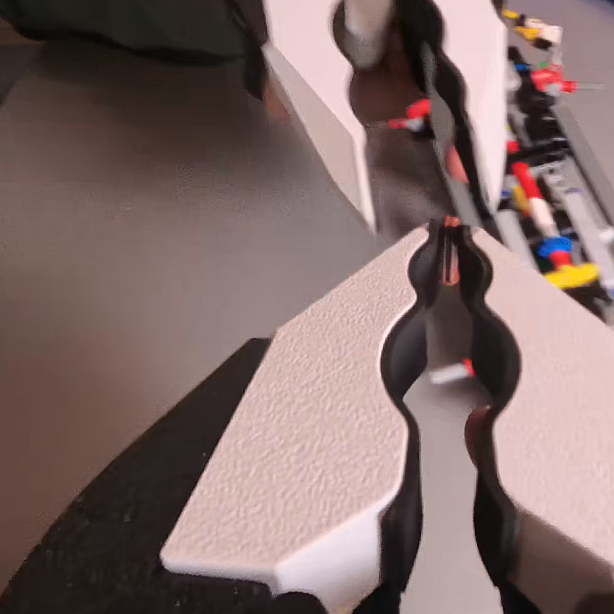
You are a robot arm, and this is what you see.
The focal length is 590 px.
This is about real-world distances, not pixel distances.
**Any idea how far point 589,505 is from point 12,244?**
Approx. 33.2 centimeters

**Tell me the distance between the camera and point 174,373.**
Approx. 28.3 centimeters

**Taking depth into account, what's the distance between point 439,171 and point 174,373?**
Approx. 18.5 centimeters

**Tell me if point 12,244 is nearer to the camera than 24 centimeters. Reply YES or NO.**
NO

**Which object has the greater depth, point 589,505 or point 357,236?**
Point 357,236

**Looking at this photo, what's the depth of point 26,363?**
Approx. 29.6 centimeters

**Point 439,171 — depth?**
Approx. 34.6 centimeters

